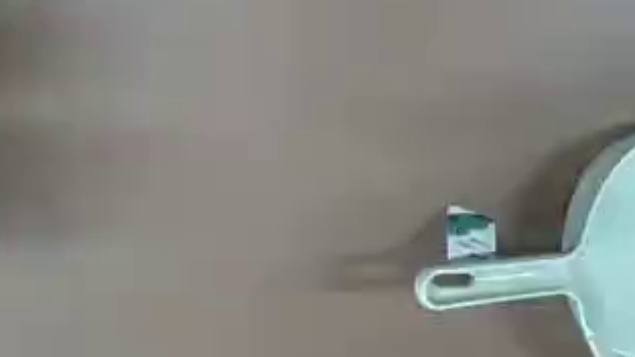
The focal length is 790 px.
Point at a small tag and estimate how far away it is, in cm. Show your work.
Pixel: (469, 236)
Endpoints: (445, 233), (496, 233)
Span in pixels = 496 - 445 = 51 px
True span ≈ 4.1 cm
Depth = focal length · true span / span in pixels = 790 · 4.1 / 51 = 63.5 cm
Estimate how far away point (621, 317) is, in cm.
64.8
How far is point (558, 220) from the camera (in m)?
0.642
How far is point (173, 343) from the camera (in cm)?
64.5
